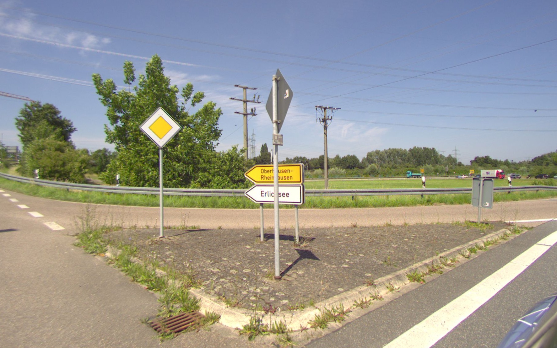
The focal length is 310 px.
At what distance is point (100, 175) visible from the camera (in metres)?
19.6

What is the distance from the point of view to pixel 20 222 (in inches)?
355

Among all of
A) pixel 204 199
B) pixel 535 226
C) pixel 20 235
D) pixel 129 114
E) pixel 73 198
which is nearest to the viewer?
pixel 20 235

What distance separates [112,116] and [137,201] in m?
6.90

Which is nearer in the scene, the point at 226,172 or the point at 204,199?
the point at 204,199

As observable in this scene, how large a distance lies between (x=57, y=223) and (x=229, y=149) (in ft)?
35.0

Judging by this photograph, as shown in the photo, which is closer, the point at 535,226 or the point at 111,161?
the point at 535,226

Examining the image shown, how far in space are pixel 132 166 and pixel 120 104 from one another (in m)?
3.59

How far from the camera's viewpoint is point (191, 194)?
14.4 m

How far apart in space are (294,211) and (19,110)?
60.8 metres

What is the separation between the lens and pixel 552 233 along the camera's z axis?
7.38 m

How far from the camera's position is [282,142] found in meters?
4.00

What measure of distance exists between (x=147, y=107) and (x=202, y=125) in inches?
197

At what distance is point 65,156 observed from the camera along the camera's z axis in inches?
1152

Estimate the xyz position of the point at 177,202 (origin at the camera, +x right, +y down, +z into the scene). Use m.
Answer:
(-4.54, 1.23, 14.05)

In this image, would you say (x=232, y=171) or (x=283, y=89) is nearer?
(x=283, y=89)

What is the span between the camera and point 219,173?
57.7ft

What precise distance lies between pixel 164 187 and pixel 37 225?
8571 mm

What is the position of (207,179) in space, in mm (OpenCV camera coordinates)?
(-4000, 272, 17562)

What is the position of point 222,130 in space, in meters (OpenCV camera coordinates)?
(-3.68, -2.77, 20.58)

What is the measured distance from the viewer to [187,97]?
65.8 ft

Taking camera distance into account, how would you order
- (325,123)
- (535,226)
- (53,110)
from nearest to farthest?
(535,226) < (325,123) < (53,110)

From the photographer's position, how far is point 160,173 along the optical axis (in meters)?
16.9
